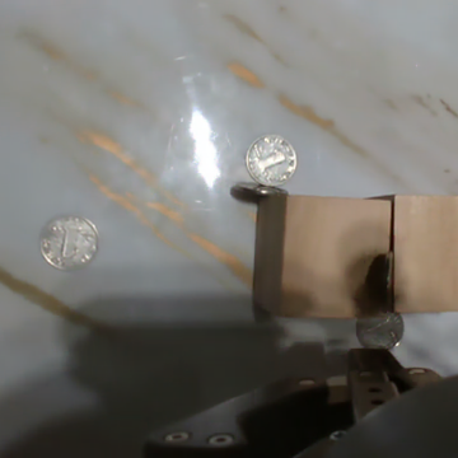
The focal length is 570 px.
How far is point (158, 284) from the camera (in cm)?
26.9
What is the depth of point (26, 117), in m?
0.26
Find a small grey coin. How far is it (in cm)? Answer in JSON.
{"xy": [68, 233], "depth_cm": 26.0}
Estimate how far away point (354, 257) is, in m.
0.24
